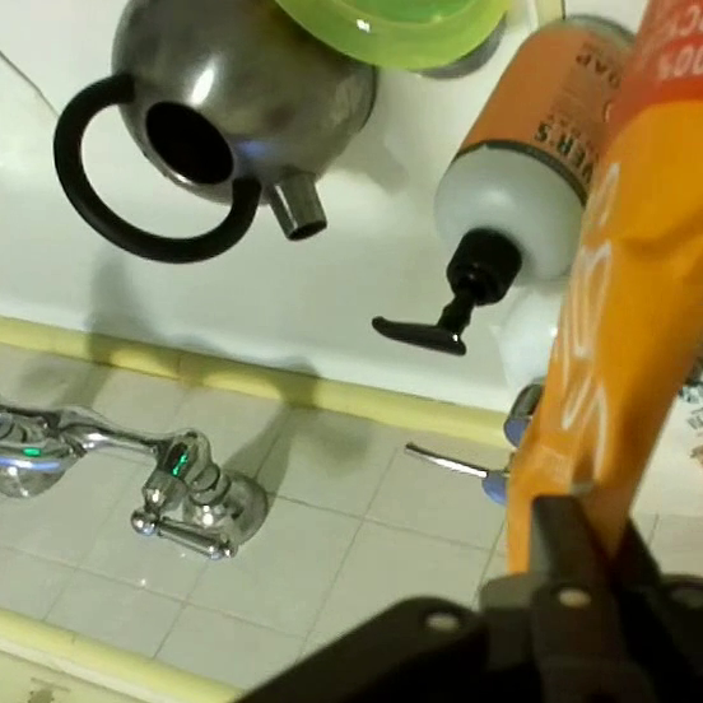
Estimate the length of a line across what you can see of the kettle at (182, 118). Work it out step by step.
Actual size ≈ 17.0 cm
Edges: (94, 83), (320, 173)
Size in the image = √((320 − 94)² + (173 − 83)²) = 243 px
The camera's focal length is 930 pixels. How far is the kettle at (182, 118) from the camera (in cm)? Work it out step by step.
Distance from the camera = focal length × actual size / size in the image = 930 × 17.0 / 243 = 65.1 cm
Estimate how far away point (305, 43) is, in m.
0.65
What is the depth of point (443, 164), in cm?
76.9
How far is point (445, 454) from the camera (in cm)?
76.5
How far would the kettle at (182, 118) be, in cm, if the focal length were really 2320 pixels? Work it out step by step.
Distance from the camera = focal length × actual size / size in the image = 2320 × 17.0 / 243 = 162.3 cm
